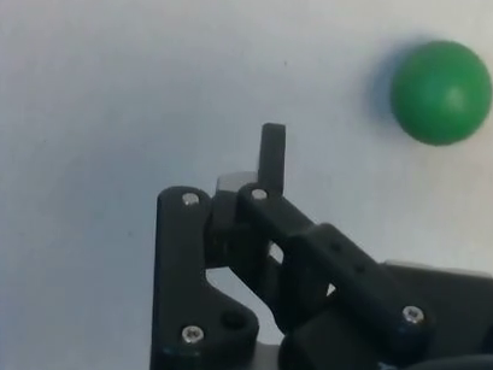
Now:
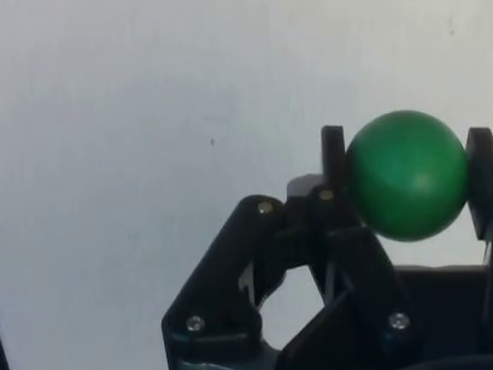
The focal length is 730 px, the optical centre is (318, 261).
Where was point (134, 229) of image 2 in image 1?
[243, 28]
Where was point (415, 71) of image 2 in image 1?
out of view
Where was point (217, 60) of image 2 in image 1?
out of view
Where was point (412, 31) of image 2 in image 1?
out of view
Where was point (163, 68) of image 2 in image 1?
out of view
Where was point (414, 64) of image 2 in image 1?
out of view
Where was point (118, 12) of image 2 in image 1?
out of view
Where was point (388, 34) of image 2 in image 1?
out of view
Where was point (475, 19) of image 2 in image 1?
out of view
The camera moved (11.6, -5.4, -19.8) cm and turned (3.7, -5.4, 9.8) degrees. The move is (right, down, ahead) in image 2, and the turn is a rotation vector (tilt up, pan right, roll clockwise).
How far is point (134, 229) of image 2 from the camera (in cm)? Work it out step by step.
Match in image 1: (243, 28)
Lens distortion: small
With the camera's turn undone = (243, 28) rotated by (-3.7, 5.4, -9.8) degrees = (279, 90)
Shift in x = 279 - 134 = 145 px
Pixels from centre = 279 - 318 = -39 px
Depth = (focal length * move right - pixels from centre * move ahead) / shift = (730 * 11.6 - (-39) * (-19.8)) / 145 = (8468 - 772.2) / 145 = 7695.8 / 145 = 53.1 cm
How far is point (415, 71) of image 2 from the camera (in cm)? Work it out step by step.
Match in image 1: out of view, so can't triangulate
Depth ≈ 45.7 cm
